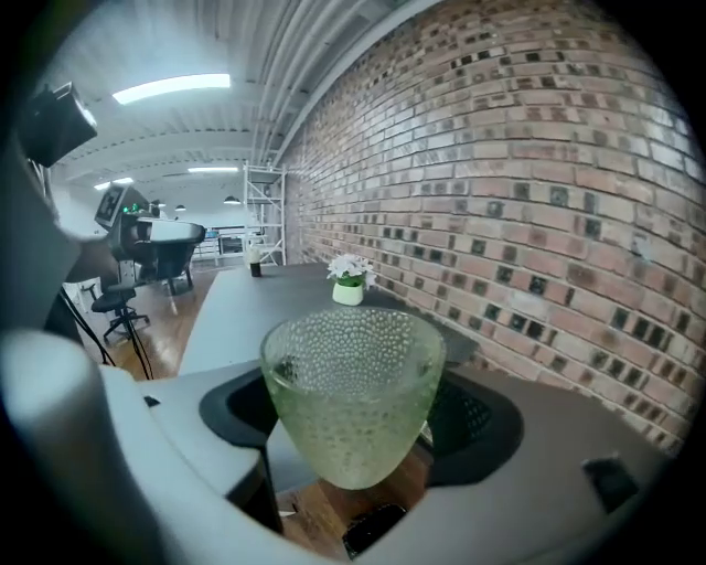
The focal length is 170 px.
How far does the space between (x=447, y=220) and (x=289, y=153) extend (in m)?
2.653

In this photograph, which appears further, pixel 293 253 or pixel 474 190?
pixel 293 253

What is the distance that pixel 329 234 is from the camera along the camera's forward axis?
1259 millimetres

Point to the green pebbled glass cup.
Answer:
(353, 363)

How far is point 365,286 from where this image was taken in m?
0.684

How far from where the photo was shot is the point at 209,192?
342.7 centimetres

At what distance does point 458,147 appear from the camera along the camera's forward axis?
41.5 centimetres

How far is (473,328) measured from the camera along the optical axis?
0.472m

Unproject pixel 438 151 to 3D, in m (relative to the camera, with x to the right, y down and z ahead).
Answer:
(0.309, -0.456, 0.477)

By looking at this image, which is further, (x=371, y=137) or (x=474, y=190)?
(x=371, y=137)

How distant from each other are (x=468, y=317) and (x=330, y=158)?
4.433ft

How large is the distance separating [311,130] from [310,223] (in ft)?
3.313

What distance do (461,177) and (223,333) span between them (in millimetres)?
905

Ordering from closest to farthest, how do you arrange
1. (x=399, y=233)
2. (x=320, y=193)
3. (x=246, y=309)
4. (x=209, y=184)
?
(x=246, y=309)
(x=399, y=233)
(x=320, y=193)
(x=209, y=184)

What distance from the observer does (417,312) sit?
649mm

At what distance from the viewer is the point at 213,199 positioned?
140.27 inches

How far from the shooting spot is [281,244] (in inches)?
106.76

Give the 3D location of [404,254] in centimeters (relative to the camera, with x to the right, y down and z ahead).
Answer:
(22.0, -10.0, 69.4)
